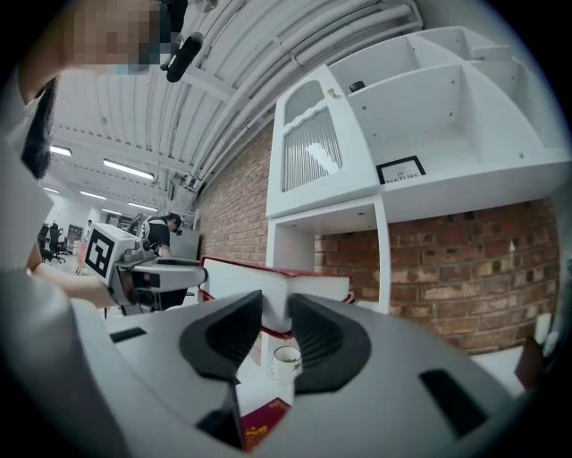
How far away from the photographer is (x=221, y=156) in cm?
170.2

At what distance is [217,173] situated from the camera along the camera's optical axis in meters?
2.241

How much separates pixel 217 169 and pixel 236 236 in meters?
1.760

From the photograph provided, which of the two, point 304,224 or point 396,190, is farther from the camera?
point 304,224

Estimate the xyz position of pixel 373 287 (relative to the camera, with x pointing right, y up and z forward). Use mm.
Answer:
(334, -217, 409)

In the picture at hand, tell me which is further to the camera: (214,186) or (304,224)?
(214,186)

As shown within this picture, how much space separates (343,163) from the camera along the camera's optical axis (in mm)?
245

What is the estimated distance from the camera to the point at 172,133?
1.594 m

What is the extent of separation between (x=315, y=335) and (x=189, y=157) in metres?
3.160

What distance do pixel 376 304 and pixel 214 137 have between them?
2068 mm

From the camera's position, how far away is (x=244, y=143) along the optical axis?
1576 mm

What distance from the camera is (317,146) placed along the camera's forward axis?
31.3cm

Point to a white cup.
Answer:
[286,360]

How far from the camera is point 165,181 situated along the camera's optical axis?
2.798 metres

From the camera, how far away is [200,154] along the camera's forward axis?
167.2cm

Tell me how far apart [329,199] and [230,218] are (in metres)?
1.298

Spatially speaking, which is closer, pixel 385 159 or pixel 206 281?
pixel 206 281

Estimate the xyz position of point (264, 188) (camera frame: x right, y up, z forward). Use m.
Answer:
(-0.130, 0.308, 1.032)
